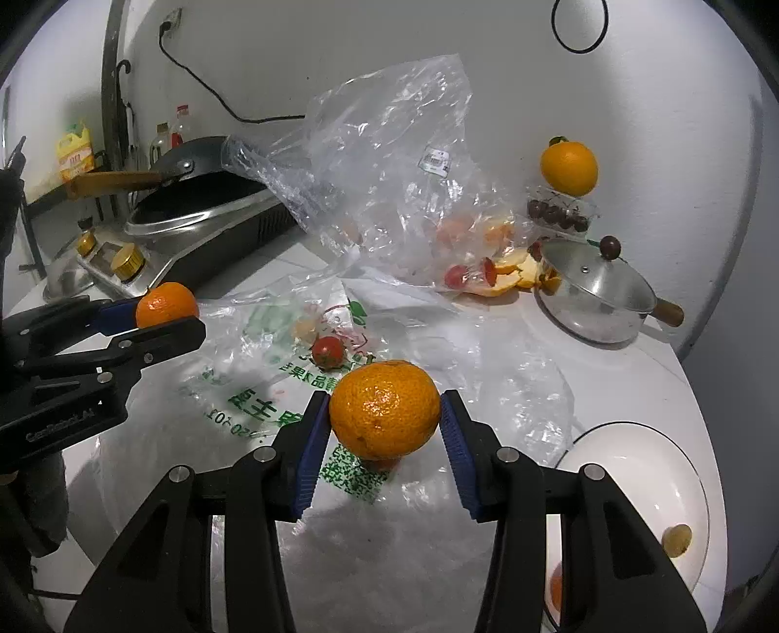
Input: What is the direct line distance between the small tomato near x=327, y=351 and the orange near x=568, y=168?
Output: 41.2 cm
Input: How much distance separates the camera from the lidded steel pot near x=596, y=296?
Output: 24.8 cm
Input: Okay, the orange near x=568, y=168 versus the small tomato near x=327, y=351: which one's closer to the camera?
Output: the small tomato
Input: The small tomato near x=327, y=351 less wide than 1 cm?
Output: nope
